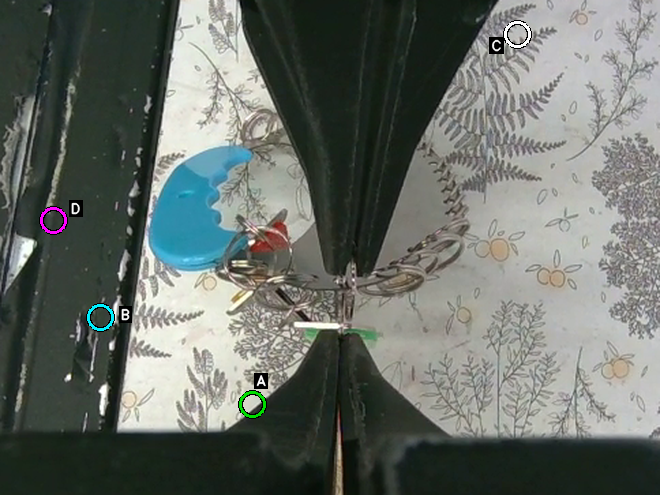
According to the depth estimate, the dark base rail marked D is 28.8 centimeters from the camera.
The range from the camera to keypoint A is 27.5 centimeters.
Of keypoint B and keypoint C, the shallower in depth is keypoint B.
